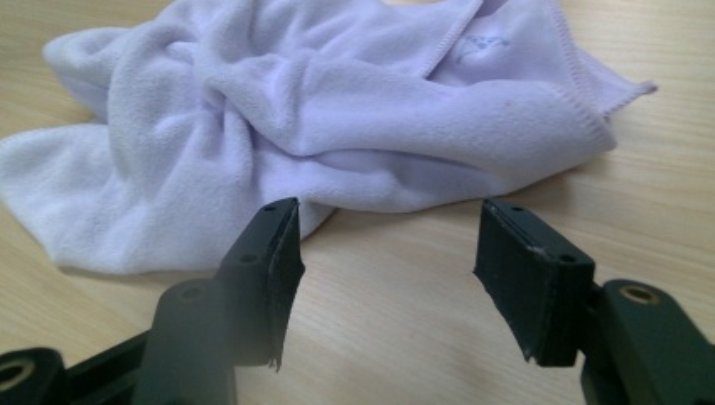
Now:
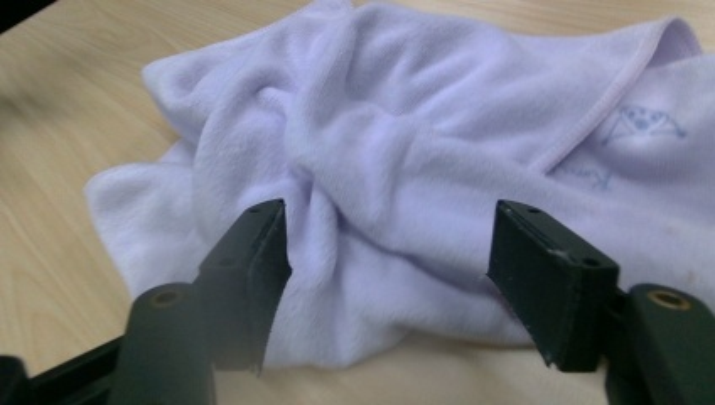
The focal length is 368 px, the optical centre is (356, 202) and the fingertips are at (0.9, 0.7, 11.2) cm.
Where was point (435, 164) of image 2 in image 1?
[327, 78]
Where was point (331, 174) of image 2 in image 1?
[238, 90]
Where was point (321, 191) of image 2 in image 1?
[232, 110]
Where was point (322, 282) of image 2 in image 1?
[241, 180]
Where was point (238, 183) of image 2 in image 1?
[154, 113]
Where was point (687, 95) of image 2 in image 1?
[507, 21]
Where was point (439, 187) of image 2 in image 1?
[333, 98]
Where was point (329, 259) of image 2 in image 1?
[245, 162]
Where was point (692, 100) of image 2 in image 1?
[510, 22]
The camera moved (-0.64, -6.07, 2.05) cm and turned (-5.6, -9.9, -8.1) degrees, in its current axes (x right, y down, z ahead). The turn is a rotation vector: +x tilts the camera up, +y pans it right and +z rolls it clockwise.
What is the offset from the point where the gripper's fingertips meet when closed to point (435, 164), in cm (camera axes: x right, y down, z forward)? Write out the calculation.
In image 1: (327, 78)
Lens distortion: small
With the camera's turn undone = (327, 78) rotated by (5.6, 9.9, 8.1) degrees = (412, 37)
Shift in y = 37 − 164 = -127 px
Pixels from centre = 37 − 202 = -165 px
Depth = (focal length × move down − pixels from centre × move ahead) / shift = (368 × (-6.07) − (-165) × 2.05) / (-127) = (-2233.76 − (-338.25)) / (-127) = -1895.51 / (-127) = 14.9 cm
Right of the camera = (x − centre x) × depth / focal length = (435 − 356) × 14.9 / 368 = 3.2 cm
Down from the camera = (y − centre y) × depth / focal length = (164 − 202) × 14.9 / 368 = -1.5 cm
Offset = (right, down, depth) − fingertips = (3.2, -1.5, 14.9) − (0.9, 0.7, 11.2) = (2.3, -2.2, 3.7) cm
Between the fingers? no
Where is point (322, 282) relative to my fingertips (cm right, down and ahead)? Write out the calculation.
In image 1: (241, 180)
Lens distortion: small
With the camera's turn undone = (241, 180) rotated by (5.6, 9.9, 8.1) degrees = (313, 134)
Shift in y = 134 − 282 = -148 px
Pixels from centre = 134 − 202 = -68 px
Depth = (focal length × move down − pixels from centre × move ahead) / shift = (368 × (-6.07) − (-68) × 2.05) / (-148) = (-2233.76 − (-139.4)) / (-148) = -2094.36 / (-148) = 14.2 cm
Right of the camera = (x − centre x) × depth / focal length = (322 − 356) × 14.2 / 368 = -1.3 cm
Down from the camera = (y − centre y) × depth / focal length = (282 − 202) × 14.2 / 368 = 3.1 cm
Offset = (right, down, depth) − fingertips = (-1.3, 3.1, 14.2) − (0.9, 0.7, 11.2) = (-2.2, 2.4, 3.0) cm
Between the fingers? no
